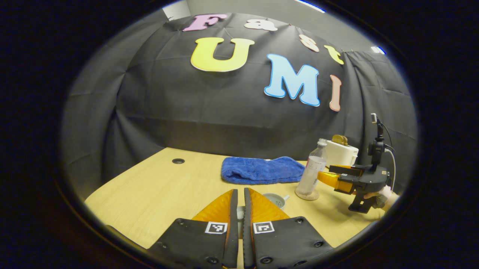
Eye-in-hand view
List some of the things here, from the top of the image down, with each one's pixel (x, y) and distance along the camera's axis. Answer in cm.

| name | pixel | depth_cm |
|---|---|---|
| yellow letter U | [202, 58] | 48.2 |
| blue letter M | [282, 69] | 56.0 |
| clear plastic bottle | [316, 162] | 29.0 |
| blue towel | [235, 170] | 40.0 |

